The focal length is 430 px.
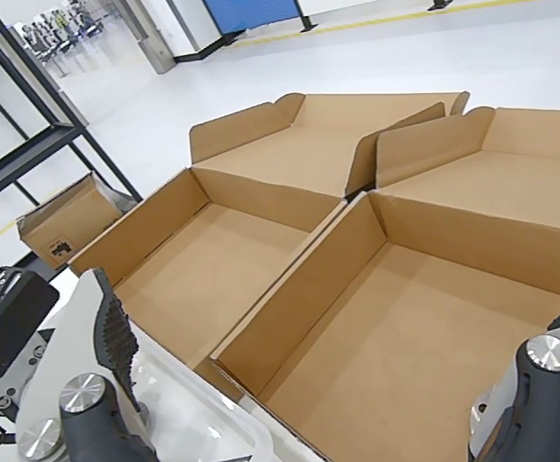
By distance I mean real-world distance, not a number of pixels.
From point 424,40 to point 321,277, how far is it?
8.729ft

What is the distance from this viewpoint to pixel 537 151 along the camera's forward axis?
45.3 centimetres

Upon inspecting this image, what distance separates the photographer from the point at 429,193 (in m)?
0.39

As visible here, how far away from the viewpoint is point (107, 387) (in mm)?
86

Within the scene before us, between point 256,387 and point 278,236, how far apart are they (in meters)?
0.21

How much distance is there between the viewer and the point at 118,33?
4488 mm

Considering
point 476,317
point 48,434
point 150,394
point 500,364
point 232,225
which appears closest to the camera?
point 48,434

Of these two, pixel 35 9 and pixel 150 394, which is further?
pixel 35 9

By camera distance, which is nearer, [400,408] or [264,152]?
[400,408]

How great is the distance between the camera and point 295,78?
3.05 metres

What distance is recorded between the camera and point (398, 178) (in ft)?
1.40

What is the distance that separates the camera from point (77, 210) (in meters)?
1.44

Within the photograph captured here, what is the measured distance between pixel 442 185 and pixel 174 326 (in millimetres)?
327

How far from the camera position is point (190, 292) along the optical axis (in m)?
0.54

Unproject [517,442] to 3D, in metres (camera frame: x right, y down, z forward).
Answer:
(0.038, 0.034, 0.062)

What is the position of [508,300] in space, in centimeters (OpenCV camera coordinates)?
(18.8, 5.9, 32.5)

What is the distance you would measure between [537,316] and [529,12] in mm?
2664

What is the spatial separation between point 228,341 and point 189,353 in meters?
0.13

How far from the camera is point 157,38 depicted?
416.2cm

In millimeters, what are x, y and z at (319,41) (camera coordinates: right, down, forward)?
(310, -1523, 3433)

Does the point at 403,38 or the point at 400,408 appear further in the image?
the point at 403,38

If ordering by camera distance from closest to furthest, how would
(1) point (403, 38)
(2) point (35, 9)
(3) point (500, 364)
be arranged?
(3) point (500, 364)
(1) point (403, 38)
(2) point (35, 9)

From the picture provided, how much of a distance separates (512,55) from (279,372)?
2.21 meters
